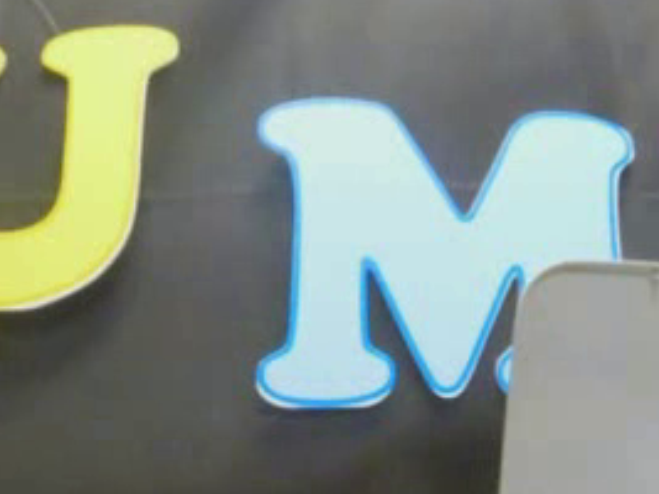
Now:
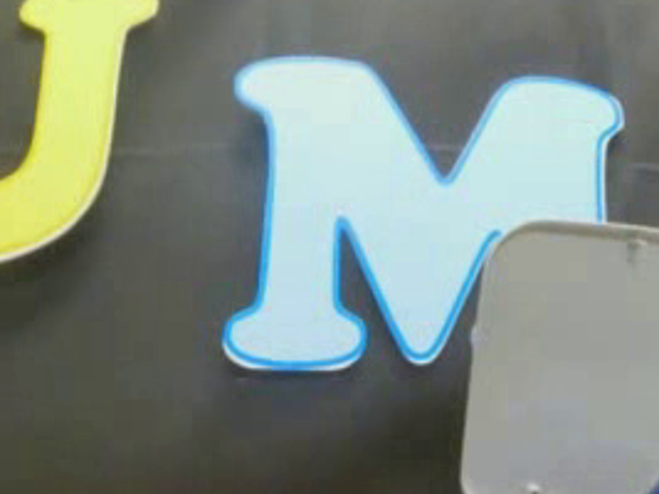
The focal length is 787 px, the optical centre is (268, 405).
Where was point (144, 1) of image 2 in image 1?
[164, 44]
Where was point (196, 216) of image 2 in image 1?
[224, 258]
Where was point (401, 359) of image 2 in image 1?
[429, 394]
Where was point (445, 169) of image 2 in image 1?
[464, 206]
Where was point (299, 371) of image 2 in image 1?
[332, 409]
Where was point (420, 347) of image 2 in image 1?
[447, 381]
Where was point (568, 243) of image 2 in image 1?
[594, 281]
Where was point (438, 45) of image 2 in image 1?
[452, 82]
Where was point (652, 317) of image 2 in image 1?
out of view
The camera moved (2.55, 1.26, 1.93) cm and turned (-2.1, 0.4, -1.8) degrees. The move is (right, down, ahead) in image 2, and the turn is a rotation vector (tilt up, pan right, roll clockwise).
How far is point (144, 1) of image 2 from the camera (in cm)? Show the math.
In image 1: (164, 44)
Lens distortion: too large to triangulate
Depth by eye: about 69.9 cm
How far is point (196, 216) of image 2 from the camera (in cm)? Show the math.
In image 1: (224, 258)
Lens distortion: too large to triangulate
Depth by eye: about 72.6 cm
